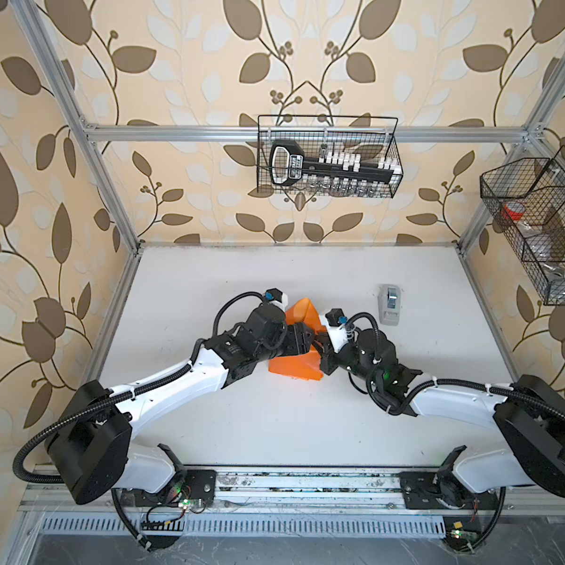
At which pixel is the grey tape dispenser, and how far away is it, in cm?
(389, 295), 101.9 cm
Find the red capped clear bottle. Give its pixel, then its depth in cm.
(515, 213), 89.8 cm
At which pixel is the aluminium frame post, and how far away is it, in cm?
(133, 240), 124.1 cm
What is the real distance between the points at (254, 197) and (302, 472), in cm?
78.3
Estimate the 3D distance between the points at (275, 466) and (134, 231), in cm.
90.1
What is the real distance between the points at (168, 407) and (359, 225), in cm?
91.1
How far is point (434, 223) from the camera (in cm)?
119.2
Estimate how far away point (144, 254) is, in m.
1.216
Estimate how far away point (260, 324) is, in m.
0.619
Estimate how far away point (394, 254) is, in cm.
123.4
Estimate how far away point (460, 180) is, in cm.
105.1
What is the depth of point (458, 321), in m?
1.025
